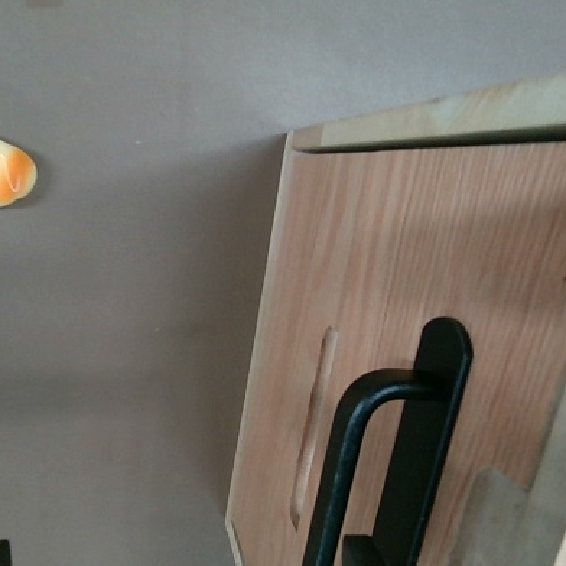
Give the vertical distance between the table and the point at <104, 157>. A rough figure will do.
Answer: 0 millimeters
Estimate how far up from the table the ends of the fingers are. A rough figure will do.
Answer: 290 millimeters
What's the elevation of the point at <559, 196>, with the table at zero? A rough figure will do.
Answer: 293 millimeters
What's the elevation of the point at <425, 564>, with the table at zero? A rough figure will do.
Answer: 278 millimeters
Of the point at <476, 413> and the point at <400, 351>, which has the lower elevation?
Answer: The point at <400, 351>
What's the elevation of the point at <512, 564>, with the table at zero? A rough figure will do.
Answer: 316 millimeters
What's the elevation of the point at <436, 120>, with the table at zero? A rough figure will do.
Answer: 221 millimeters
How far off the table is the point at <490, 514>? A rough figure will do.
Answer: 301 millimeters
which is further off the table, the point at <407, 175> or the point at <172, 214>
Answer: The point at <407, 175>
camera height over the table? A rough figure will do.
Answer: 431 millimeters
